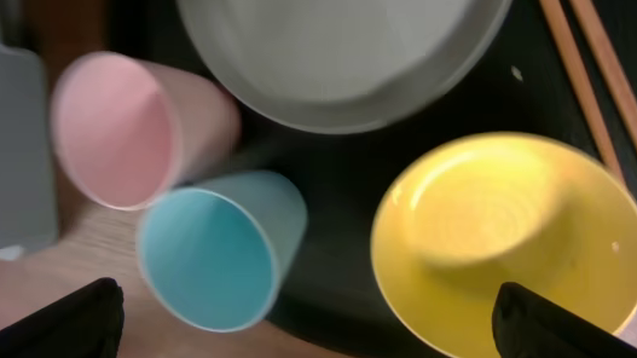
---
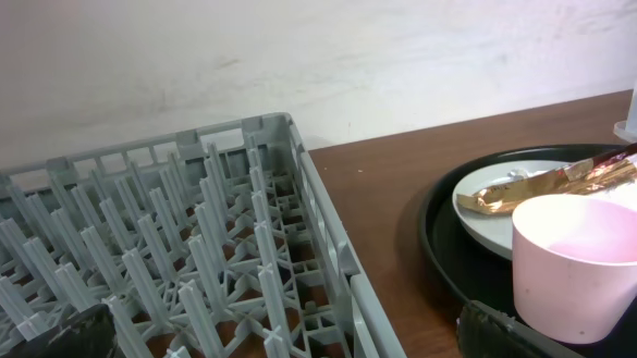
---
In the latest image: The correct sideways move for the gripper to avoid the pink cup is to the left.
